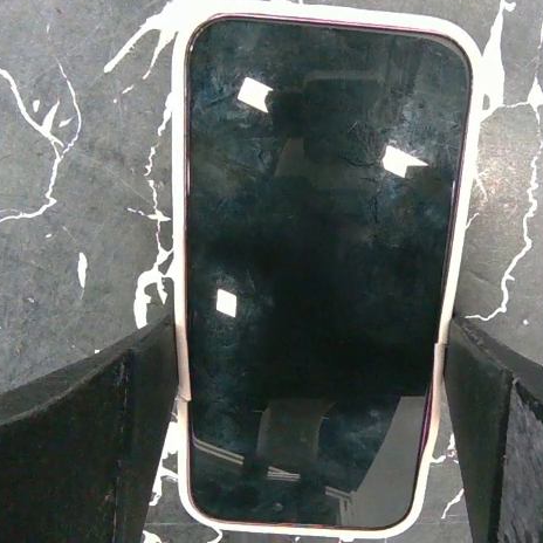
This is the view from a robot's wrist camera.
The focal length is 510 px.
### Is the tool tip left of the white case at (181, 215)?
No

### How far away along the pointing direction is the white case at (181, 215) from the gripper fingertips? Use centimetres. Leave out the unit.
1.2

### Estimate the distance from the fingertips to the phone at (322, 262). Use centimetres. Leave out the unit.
2.5

